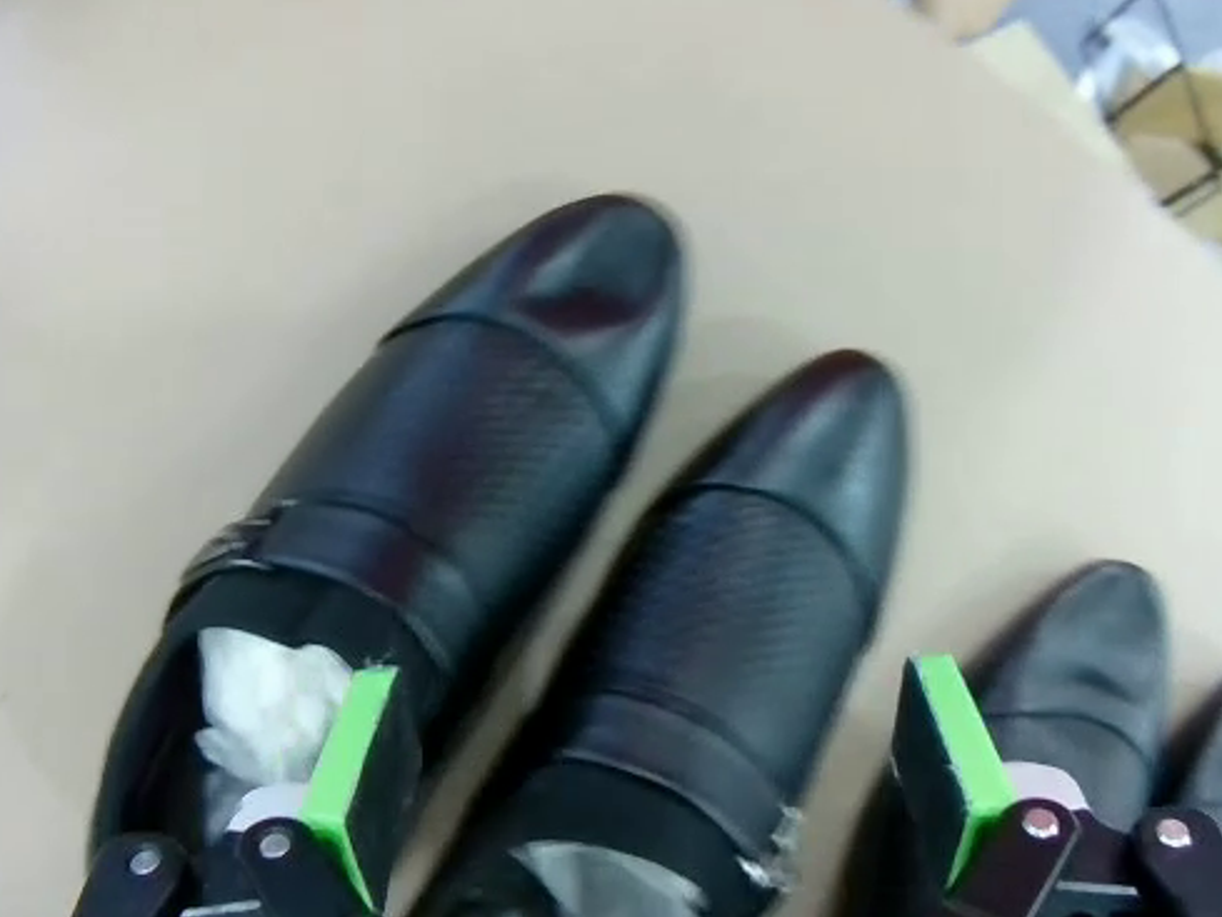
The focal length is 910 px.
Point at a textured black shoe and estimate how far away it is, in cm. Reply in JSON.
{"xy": [623, 845], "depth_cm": 18.4}
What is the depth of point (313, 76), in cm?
30.9
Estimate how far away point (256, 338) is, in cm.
28.8
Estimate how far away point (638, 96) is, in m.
0.33
